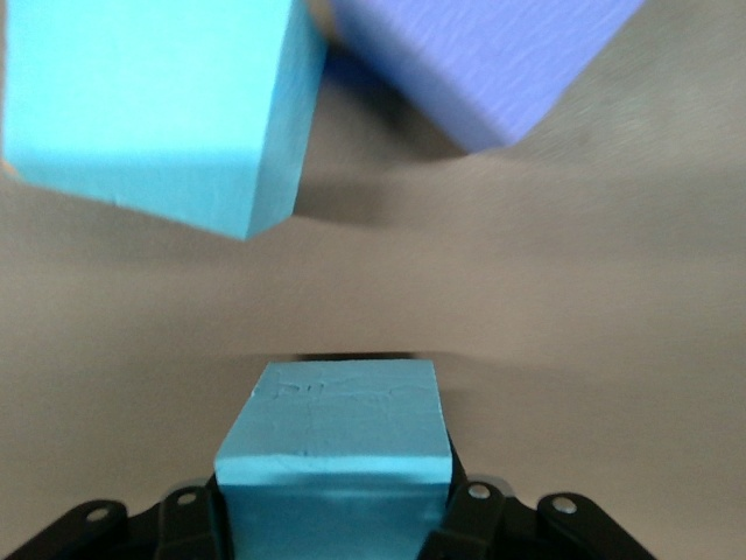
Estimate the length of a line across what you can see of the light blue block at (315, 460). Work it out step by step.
Physical size ≈ 5.9 cm
Opposite edges: (216, 460), (451, 460)
Apparent size = 451 − 216 = 235 px
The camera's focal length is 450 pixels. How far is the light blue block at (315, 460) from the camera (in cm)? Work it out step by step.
Depth = focal length × physical size / apparent size = 450 × 5.9 / 235 = 11.3 cm
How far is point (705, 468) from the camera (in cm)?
18.6
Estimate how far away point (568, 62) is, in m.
0.09
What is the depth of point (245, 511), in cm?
11.4
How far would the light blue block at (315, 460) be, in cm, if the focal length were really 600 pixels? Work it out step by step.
Depth = focal length × physical size / apparent size = 600 × 5.9 / 235 = 15.1 cm
